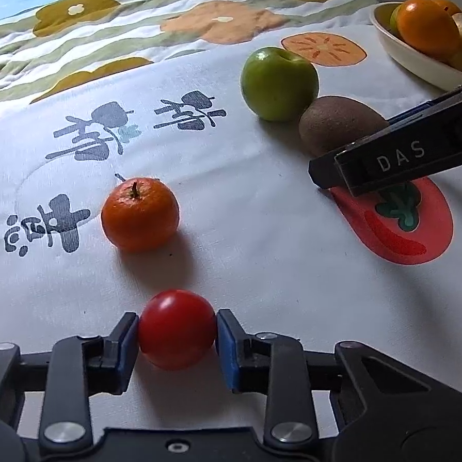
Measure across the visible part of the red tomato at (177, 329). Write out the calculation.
Actual size ≈ 3.1 cm
Edges: (177, 289), (177, 369)
Size in the image = 369 - 289 = 80 px
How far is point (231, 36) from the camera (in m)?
0.749
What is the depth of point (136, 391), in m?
0.155
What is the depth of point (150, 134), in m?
0.262
